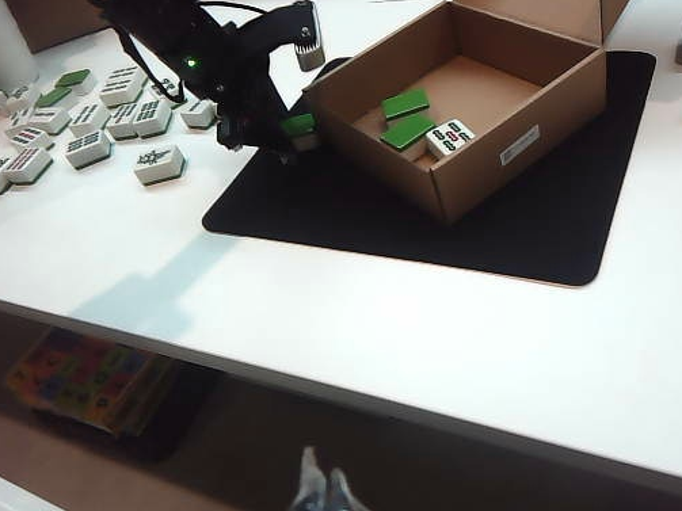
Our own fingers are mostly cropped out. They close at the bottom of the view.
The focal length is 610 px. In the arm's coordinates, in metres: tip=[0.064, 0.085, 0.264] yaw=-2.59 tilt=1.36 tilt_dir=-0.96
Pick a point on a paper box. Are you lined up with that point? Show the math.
Paper box: at (528, 126)
Going straight down, the gripper lands: below the image
Gap right in the image ≈ 0.063 m
Gap up in the image ≈ 0.378 m
Image right, in the arm's axes = (cos(yaw), sin(yaw)) = (cos(-2.59), sin(-2.59)) = (-0.852, -0.524)
Image up, in the arm's axes = (-sin(yaw), cos(yaw)) = (0.524, -0.852)
Move = gap right × image right + gap up × image up = 0.063 × (-0.852, -0.524) + 0.378 × (0.524, -0.852) = (0.144, -0.355) m
New position = tip + move = (0.064, 0.085) + (0.144, -0.355) = (0.208, -0.270) m
Length of the move = √(0.144² + (-0.355)²) = 0.383 m
Lined up (within 0.02 m)? 0.383 ≥ 0.02, so no
